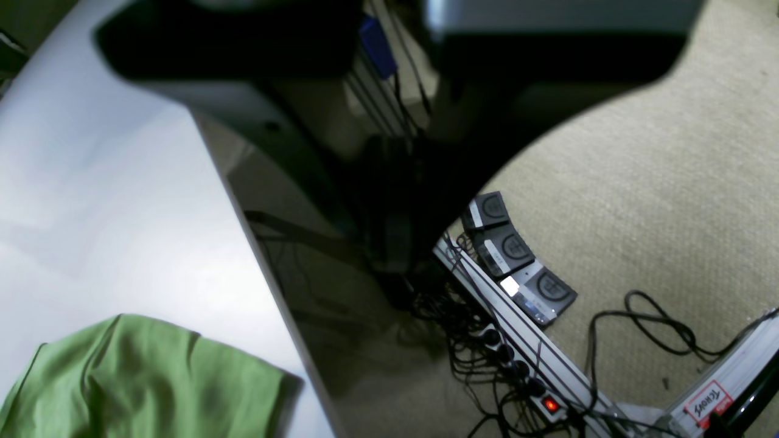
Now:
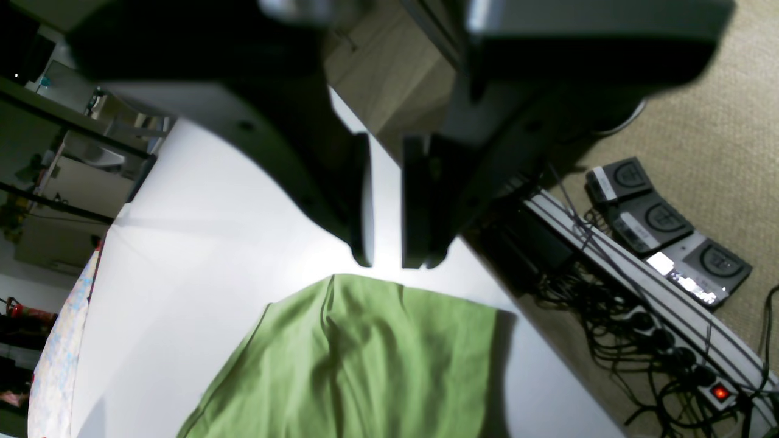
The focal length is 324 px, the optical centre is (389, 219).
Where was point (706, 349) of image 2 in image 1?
[537, 362]
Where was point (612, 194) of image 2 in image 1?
[479, 223]
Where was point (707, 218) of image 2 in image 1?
[545, 250]
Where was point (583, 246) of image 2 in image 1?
[453, 267]
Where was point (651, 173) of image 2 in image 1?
[509, 207]
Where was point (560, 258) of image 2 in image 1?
[433, 278]
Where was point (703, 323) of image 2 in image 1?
[535, 340]
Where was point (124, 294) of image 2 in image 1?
out of view
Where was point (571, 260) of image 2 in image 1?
[442, 280]
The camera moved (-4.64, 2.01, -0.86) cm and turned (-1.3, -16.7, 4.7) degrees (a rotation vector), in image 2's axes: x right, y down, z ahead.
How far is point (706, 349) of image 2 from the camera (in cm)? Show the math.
Same point in image 1: (537, 362)
Lens distortion: small
Corrected for the turn = (537, 362) rotated by (1.3, 16.7, -4.7) degrees = (685, 363)
Disparity in x = 685 − 706 = -21 px
Pixels from centre = 685 − 389 = 296 px
Depth = (focal length × move right − pixels from centre × move ahead) / disparity = (324 × (-4.64) − 296 × (-0.86)) / (-21) = (-1503.36 − (-254.56)) / (-21) = -1248.8 / (-21) = 59.5 cm
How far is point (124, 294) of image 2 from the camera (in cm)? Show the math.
Same point in image 1: out of view, so can't triangulate
Estimated depth ≈ 60.3 cm
